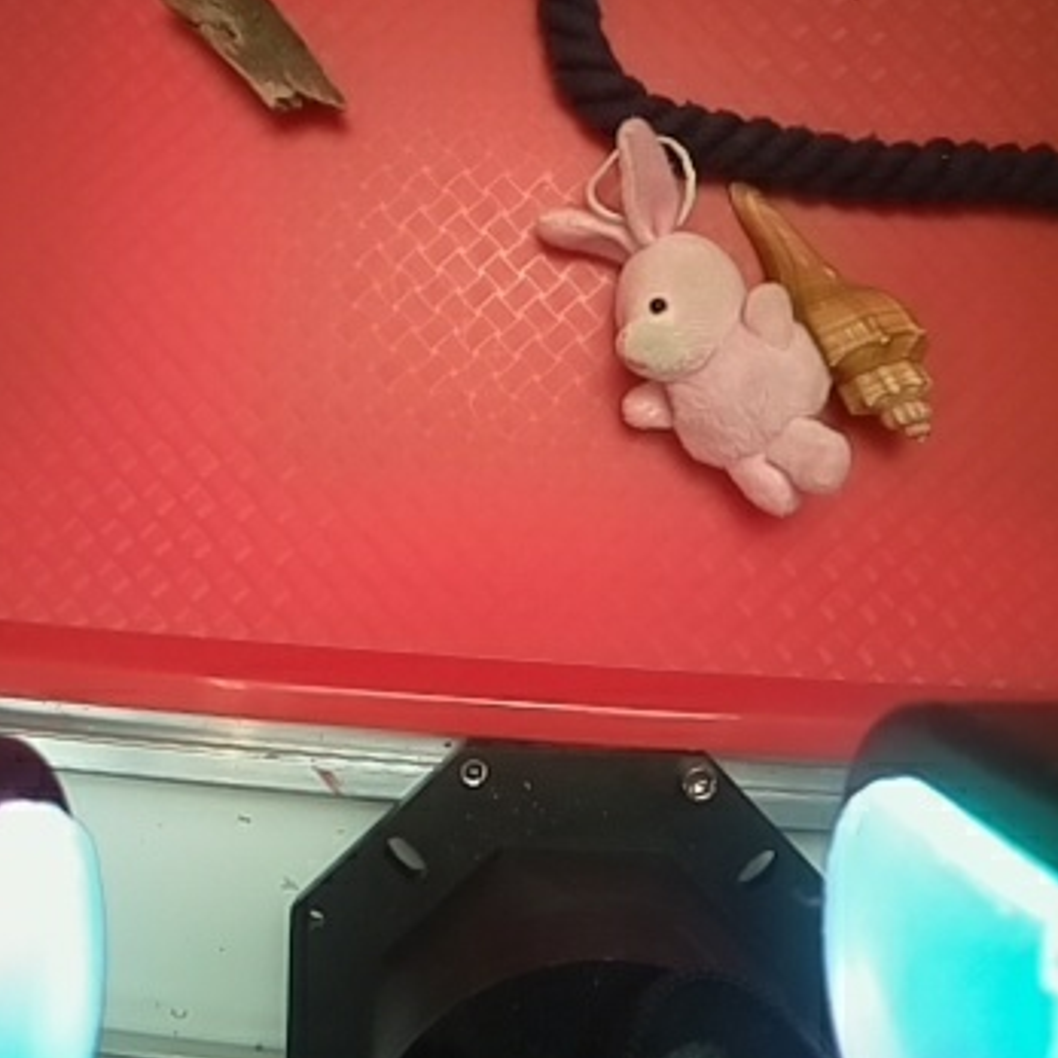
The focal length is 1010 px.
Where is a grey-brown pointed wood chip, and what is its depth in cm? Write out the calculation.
Position in the image: (254, 25)
Edge pixels: (229, 66), (282, 15)
Size in pixels = sqrt((282 - 229)^2 + (66 - 15)^2) = 74 px
True size: about 2.1 cm
Distance from the camera = focal length * true size / size in pixels = 1010 * 2.1 / 74 = 28.7 cm
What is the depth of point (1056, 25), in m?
0.276
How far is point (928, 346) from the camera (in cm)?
25.5
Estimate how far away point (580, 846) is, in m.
0.255
